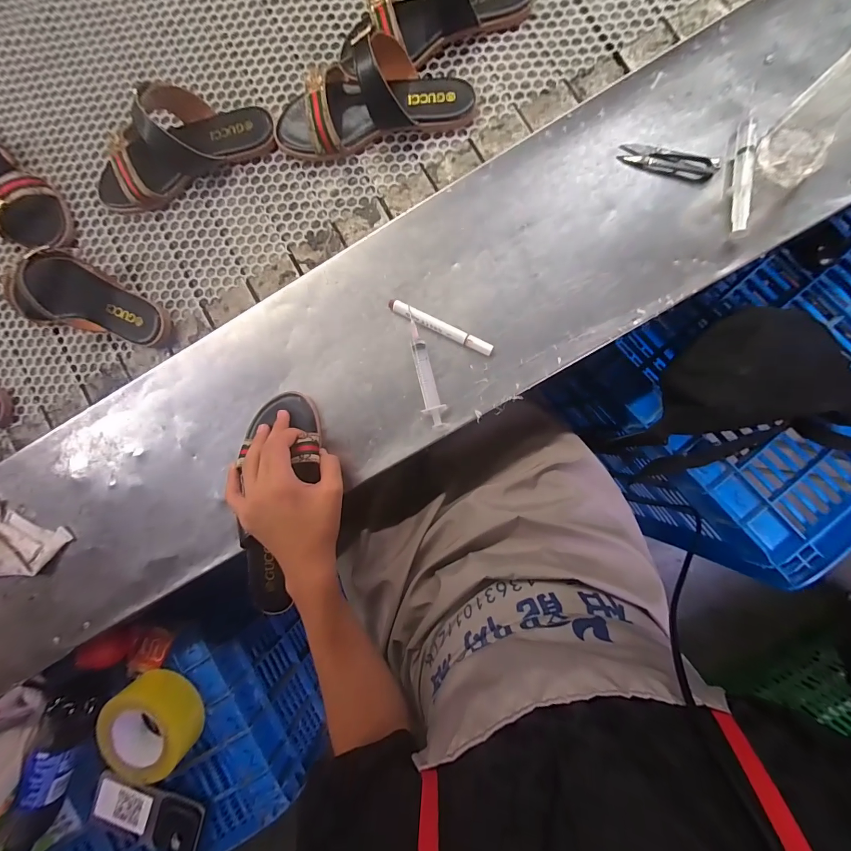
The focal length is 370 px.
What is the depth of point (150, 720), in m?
0.483
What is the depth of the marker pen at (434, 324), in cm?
41.9
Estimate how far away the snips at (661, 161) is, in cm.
40.3
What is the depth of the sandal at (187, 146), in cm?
45.0
